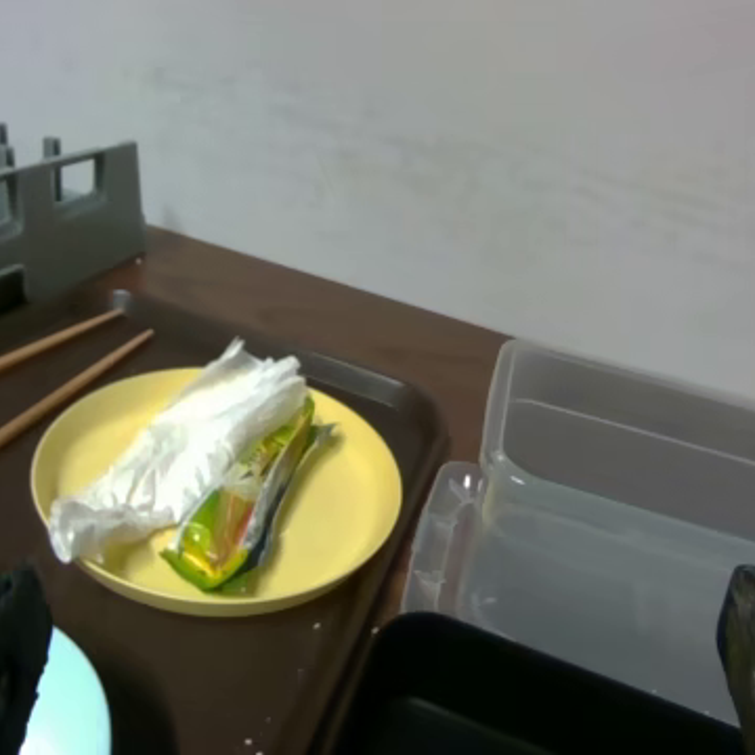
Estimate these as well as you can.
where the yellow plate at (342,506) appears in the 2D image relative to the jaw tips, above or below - above
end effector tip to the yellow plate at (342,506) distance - 26.9 cm
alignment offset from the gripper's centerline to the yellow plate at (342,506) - left by 1.9 cm / down by 14.2 cm
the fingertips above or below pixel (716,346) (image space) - below
